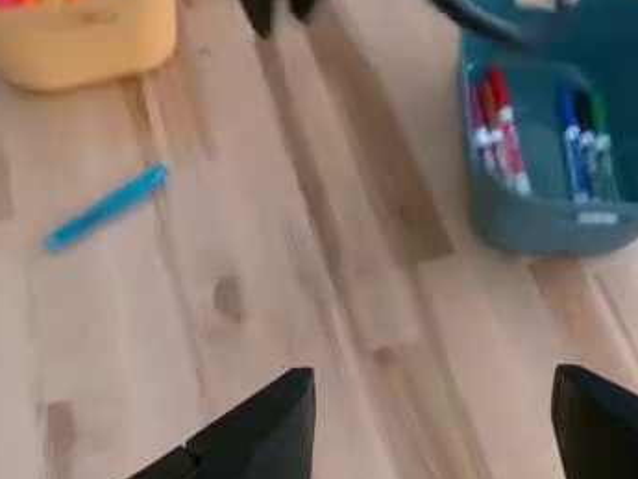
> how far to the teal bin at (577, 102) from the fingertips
0.427 meters.
